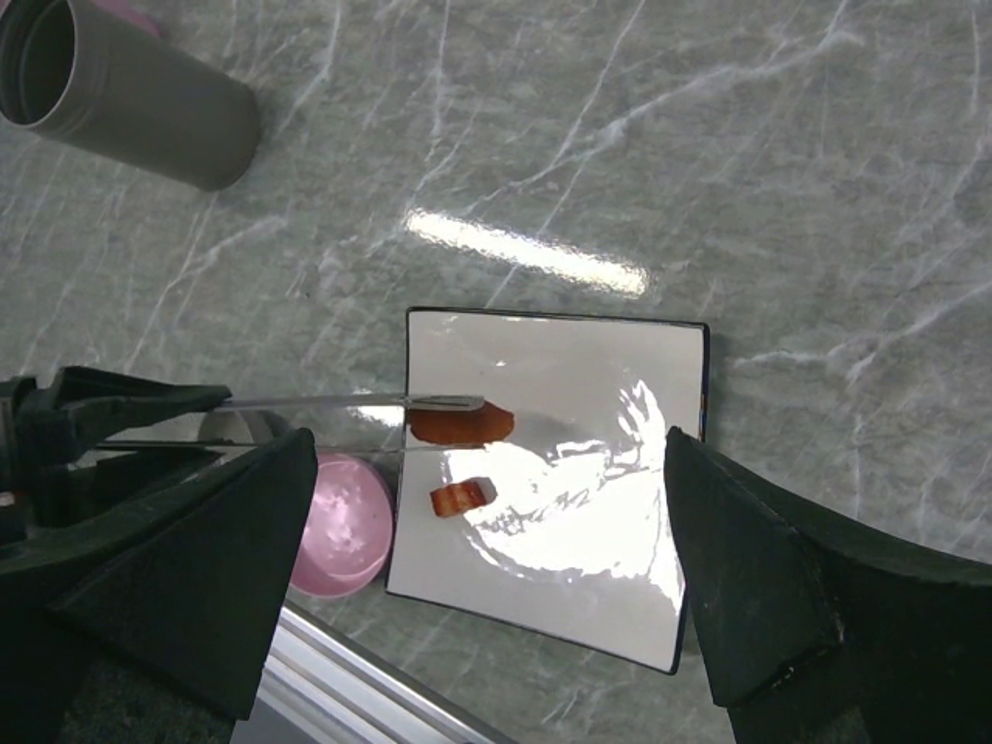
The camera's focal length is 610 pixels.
The gripper tips — how far from the white plate at <569, 558>? Give it in centimeters. Reply in plain English.
Answer:
I'd put it at 28 centimetres.
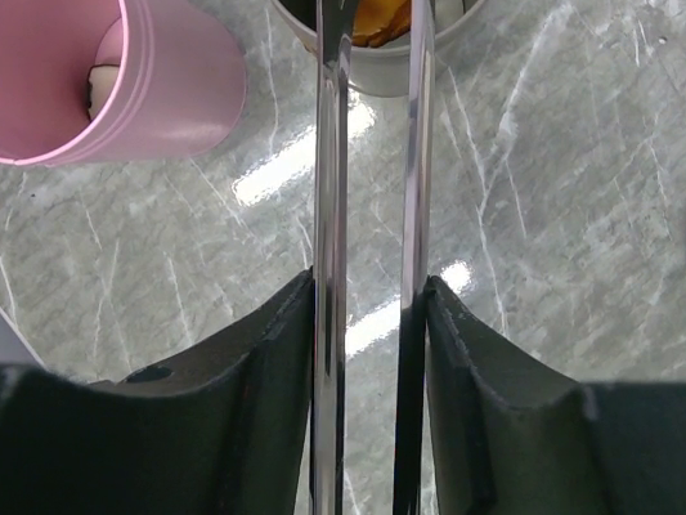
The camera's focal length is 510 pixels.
The gripper tips — how far from the tall pink cup at <68, 5>? Give it in centimeters. Reply in plain English.
Answer:
I'd put it at 27 centimetres.
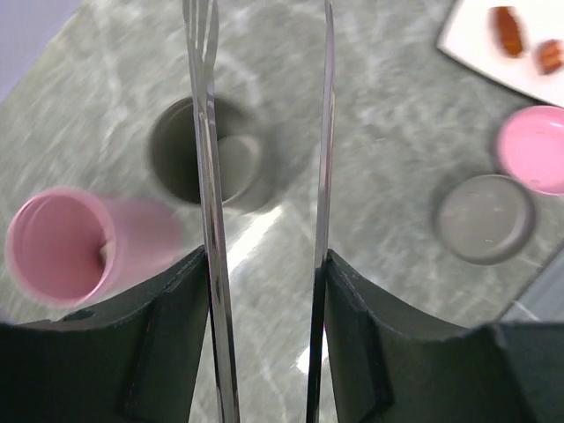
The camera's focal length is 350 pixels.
The gripper tips — how far from the white plate at <469, 40>? Give it in centimeters. Reply in plain English.
Answer:
I'd put it at 43 centimetres.
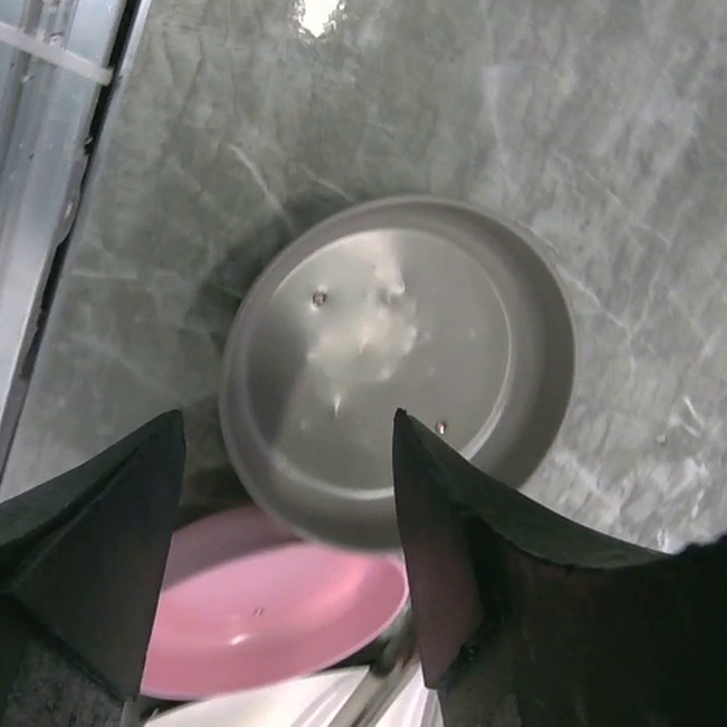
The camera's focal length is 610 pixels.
The gripper tips — how far from the white plate at <306, 702>? Give it in centimeters. Reply in plain English.
Answer:
I'd put it at 20 centimetres.
